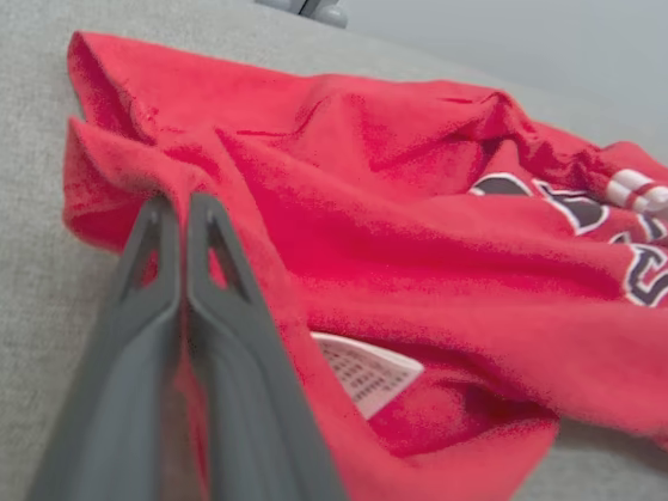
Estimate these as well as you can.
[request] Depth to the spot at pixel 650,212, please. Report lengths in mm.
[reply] Approx. 288mm.
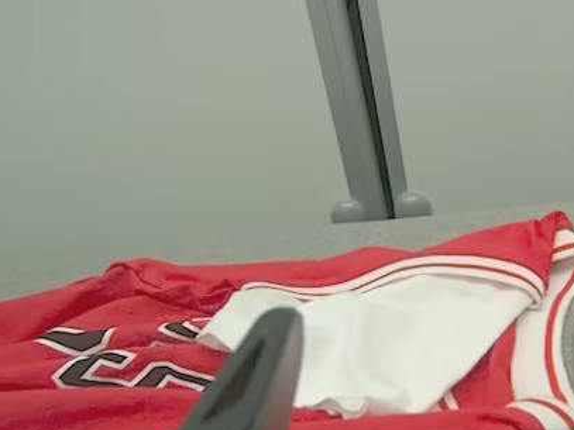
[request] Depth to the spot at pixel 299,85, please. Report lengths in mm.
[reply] Approx. 721mm.
